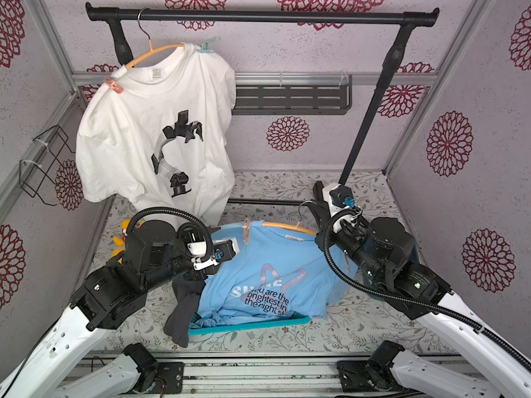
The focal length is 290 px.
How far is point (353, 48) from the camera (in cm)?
88.2
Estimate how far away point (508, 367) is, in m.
0.408
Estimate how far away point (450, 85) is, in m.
0.930
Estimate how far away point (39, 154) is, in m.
0.770
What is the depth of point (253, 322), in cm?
76.9
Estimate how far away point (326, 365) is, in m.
0.789
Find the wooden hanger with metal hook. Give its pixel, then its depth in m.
(152, 50), 0.612 m
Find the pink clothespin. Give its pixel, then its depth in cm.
(117, 87), 58.1 cm
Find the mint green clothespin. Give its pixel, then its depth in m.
(204, 48), 0.684 m
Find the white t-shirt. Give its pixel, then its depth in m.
(119, 135), 0.656 m
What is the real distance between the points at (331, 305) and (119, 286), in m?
0.668
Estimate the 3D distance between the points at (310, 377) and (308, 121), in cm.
84.5
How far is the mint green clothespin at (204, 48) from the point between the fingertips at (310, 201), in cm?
43.5
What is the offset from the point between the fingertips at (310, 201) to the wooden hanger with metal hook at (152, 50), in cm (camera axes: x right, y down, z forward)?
-34.3, -31.8, -3.9
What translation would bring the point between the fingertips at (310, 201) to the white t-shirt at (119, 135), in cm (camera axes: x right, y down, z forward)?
-43.1, -15.0, 0.5
